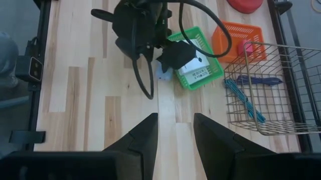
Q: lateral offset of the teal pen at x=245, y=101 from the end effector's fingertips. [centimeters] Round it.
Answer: Right by 21 centimeters
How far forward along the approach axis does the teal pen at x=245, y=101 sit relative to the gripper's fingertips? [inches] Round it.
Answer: ~12 inches
